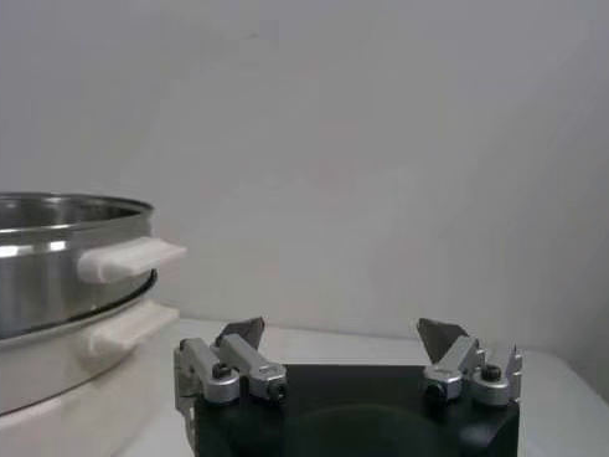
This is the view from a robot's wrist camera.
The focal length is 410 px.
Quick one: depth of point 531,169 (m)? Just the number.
0.583
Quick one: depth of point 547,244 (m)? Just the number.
0.594
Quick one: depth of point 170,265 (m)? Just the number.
0.705
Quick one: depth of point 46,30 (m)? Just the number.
0.701
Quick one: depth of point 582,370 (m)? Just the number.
0.613
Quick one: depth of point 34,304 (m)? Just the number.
0.294
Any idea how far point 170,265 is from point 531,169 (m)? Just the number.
0.589
